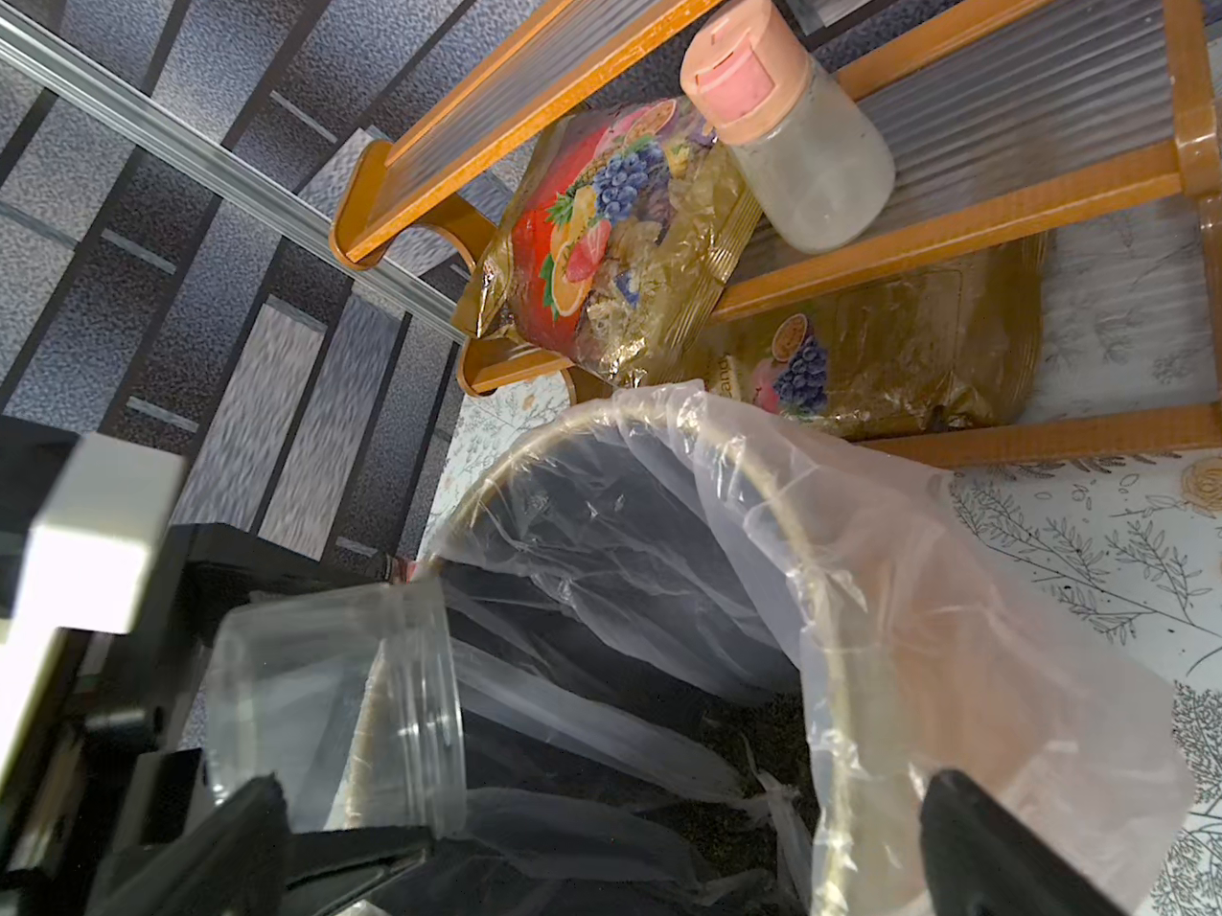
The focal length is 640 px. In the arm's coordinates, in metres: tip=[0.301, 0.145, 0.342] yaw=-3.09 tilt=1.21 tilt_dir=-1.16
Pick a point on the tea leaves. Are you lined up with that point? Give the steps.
Tea leaves: at (743, 731)
Going straight down, the gripper lands at: (824, 846)
Offset right in the image ≈ -0.157 m
Offset up in the image ≈ 0.080 m
Image right, in the arm's axes = (cos(yaw), sin(yaw)) = (cos(-3.09), sin(-3.09)) = (-0.999, -0.052)
Image up, in the arm's axes = (-sin(yaw), cos(yaw)) = (0.052, -0.999)
Move = offset right · image right + offset up · image up = -0.157 · (-0.999, -0.052) + 0.080 · (0.052, -0.999) = (0.161, -0.072) m
Target = tip + move = (0.301, 0.145) + (0.161, -0.072) = (0.462, 0.073) m
Length of the move = √(0.161² + (-0.072)²) = 0.176 m
Lined up (within 0.02 m)? 0.176 ≥ 0.02, so no
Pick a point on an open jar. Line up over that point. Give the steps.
Open jar: at (326, 702)
Going straight down, the gripper lands at: (824, 846)
Offset right in the image ≈ -0.095 m
Offset up in the image ≈ 0.029 m
Image right, in the arm's axes = (cos(yaw), sin(yaw)) = (cos(-3.09), sin(-3.09)) = (-0.999, -0.052)
Image up, in the arm's axes = (-sin(yaw), cos(yaw)) = (0.052, -0.999)
Move = offset right · image right + offset up · image up = -0.095 · (-0.999, -0.052) + 0.029 · (0.052, -0.999) = (0.096, -0.024) m
Target = tip + move = (0.301, 0.145) + (0.096, -0.024) = (0.397, 0.121) m
Length of the move = √(0.096² + (-0.024)²) = 0.099 m
Lined up to begin with (within 0.02 m)? 0.099 ≥ 0.02, so no
